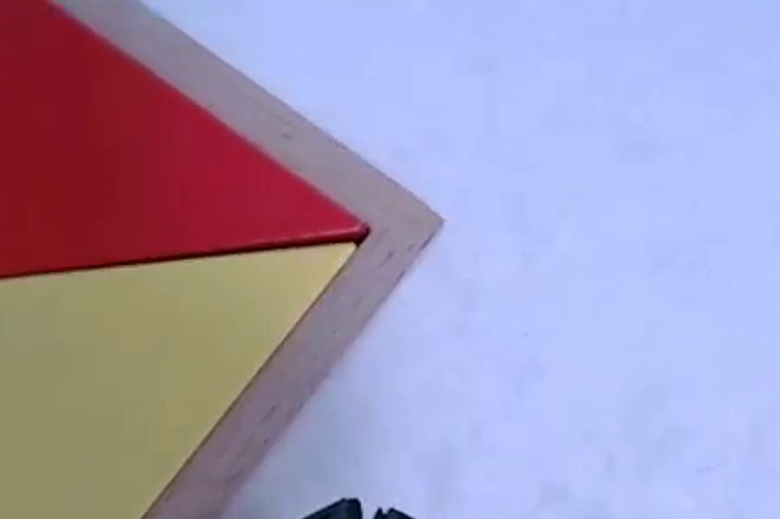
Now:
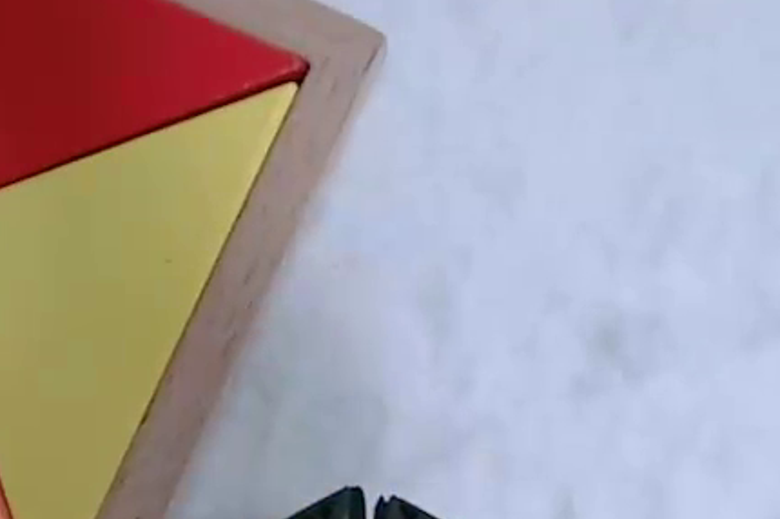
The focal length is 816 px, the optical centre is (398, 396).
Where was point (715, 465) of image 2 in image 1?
out of view
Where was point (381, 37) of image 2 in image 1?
[441, 221]
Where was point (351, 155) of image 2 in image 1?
[389, 316]
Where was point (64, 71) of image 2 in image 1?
[137, 181]
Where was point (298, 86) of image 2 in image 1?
[356, 246]
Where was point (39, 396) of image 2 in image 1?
[32, 490]
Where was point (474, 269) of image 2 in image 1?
[483, 446]
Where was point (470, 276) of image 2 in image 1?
[479, 453]
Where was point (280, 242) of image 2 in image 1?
[309, 385]
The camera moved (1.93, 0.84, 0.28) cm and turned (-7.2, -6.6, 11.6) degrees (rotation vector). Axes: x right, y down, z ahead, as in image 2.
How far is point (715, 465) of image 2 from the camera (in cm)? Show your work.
In image 1: out of view, so can't triangulate
Depth ≈ 14.6 cm
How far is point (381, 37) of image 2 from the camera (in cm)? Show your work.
In image 1: (441, 221)
Lens distortion: small
With the camera's turn undone = (441, 221) rotated by (7.2, 6.6, -11.6) degrees = (490, 93)
Disparity in x = 490 - 381 = 109 px
Pixels from centre = 490 - 398 = 92 px
Depth = (focal length × move right - pixels from centre × move ahead) / disparity = (816 × 1.93 - 92 × 0.28) / 109 = (1574.88 - 25.76) / 109 = 1549.12 / 109 = 14.2 cm
